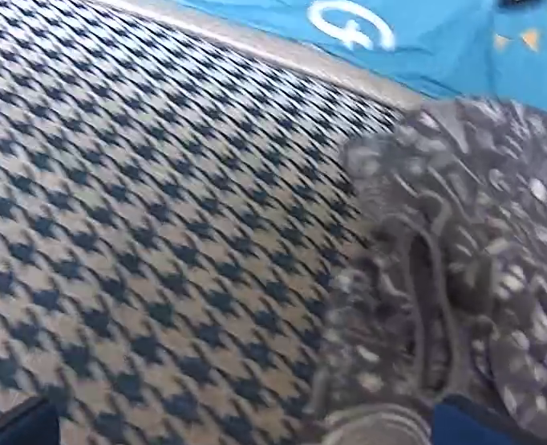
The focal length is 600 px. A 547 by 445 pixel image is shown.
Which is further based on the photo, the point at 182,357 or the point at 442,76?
the point at 442,76

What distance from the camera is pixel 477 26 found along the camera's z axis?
1.680ft

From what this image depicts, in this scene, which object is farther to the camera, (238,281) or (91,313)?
(238,281)

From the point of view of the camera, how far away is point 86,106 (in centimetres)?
37.2

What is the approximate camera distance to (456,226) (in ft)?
0.98

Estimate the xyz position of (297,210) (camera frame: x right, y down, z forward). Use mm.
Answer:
(15, -7, 367)

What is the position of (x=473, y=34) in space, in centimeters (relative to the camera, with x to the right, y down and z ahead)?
(18.5, -17.5, 51.5)

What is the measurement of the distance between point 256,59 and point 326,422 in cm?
34.0

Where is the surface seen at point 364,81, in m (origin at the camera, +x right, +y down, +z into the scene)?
(0.081, -0.126, 0.521)

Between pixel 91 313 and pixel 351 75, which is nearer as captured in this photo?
pixel 91 313

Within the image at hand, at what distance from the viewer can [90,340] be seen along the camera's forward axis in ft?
0.81

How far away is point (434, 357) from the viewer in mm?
262

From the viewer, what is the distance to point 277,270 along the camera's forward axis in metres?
0.33

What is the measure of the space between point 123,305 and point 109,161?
10.8cm

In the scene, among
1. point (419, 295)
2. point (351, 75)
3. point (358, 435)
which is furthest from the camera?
point (351, 75)

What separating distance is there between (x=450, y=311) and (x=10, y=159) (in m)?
0.25

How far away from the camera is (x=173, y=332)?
271 millimetres

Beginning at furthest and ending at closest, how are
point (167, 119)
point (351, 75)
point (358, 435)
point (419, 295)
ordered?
point (351, 75) > point (167, 119) > point (419, 295) > point (358, 435)

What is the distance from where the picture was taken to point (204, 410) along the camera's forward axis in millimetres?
245

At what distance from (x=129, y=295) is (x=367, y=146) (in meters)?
0.19

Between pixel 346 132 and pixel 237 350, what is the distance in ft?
0.76

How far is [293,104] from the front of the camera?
1.499 ft

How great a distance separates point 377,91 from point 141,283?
1.041 ft
